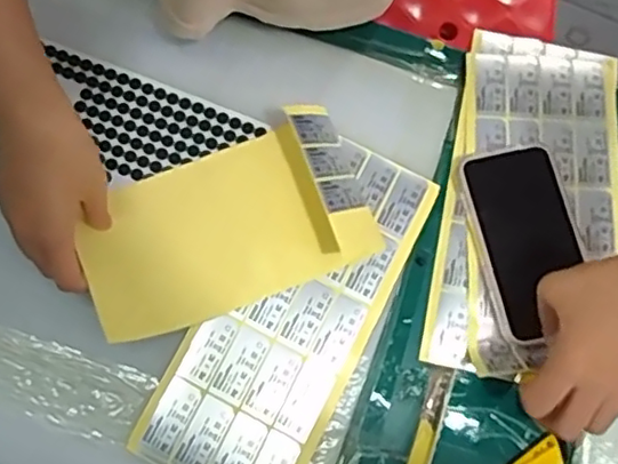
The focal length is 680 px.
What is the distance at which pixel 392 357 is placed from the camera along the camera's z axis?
521mm

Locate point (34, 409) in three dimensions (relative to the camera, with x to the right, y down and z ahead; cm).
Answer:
(-19.6, 12.6, 46.6)

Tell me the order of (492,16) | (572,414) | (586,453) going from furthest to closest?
(492,16)
(586,453)
(572,414)

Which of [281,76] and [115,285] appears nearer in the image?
[115,285]

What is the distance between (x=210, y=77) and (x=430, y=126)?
181mm

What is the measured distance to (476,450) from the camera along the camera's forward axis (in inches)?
19.94

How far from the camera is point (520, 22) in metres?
0.906

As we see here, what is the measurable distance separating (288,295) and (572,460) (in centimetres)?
23.6

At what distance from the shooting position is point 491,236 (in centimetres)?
54.2

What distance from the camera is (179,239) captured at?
511mm

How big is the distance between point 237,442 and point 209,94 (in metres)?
0.269

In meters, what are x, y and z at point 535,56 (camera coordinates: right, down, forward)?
(0.184, -0.145, 0.579)

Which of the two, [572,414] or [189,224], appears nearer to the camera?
[572,414]

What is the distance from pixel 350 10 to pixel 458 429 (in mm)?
324

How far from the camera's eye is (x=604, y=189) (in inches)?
21.80

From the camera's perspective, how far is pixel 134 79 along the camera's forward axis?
1.751 feet

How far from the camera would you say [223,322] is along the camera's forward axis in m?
0.499

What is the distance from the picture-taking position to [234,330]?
49.9cm

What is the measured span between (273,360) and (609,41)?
1253 millimetres

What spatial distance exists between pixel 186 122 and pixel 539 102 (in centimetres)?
28.7

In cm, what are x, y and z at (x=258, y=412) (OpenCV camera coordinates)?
(-3.8, 12.9, 48.7)

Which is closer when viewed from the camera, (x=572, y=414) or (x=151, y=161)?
(x=572, y=414)

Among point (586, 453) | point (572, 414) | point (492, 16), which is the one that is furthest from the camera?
point (492, 16)
